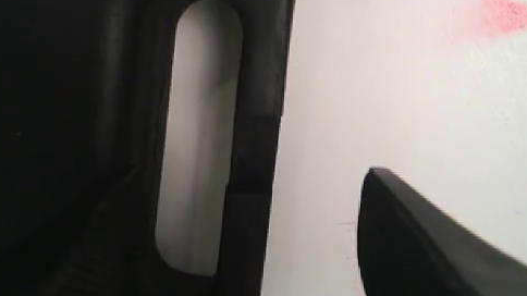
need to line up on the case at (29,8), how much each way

left by 5.7 centimetres; up by 4.3 centimetres

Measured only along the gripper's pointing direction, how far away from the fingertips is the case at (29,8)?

3.8 centimetres

